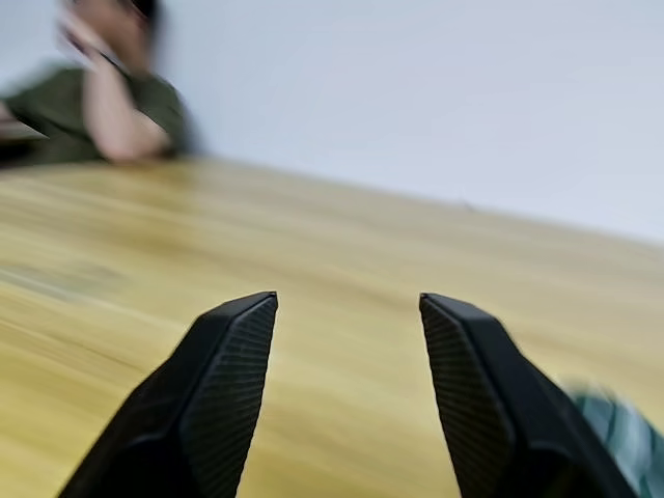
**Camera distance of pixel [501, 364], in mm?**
roughly 61 mm

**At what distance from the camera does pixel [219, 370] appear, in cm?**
roughly 6.3 cm

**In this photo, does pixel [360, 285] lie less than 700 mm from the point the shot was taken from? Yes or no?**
yes

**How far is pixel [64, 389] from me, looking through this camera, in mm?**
roughly 166 mm

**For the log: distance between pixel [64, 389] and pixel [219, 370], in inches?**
roughly 6.5 in

